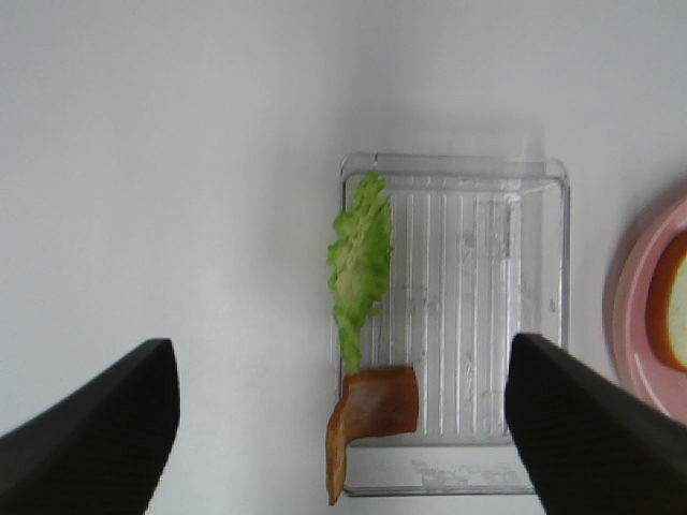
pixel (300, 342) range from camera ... 34.5 centimeters
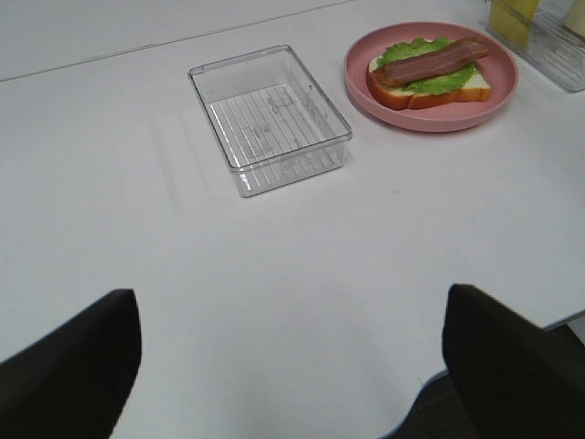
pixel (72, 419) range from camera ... 8.6 centimeters
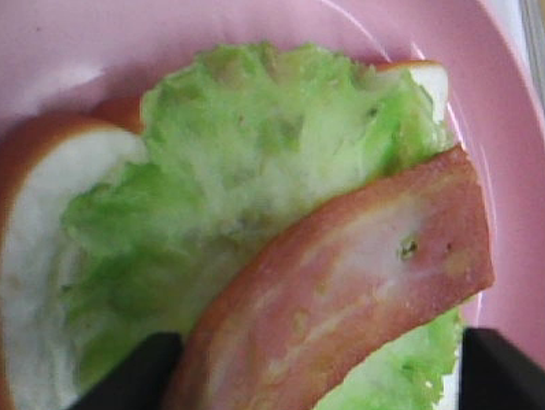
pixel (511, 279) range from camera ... 22.4 centimeters
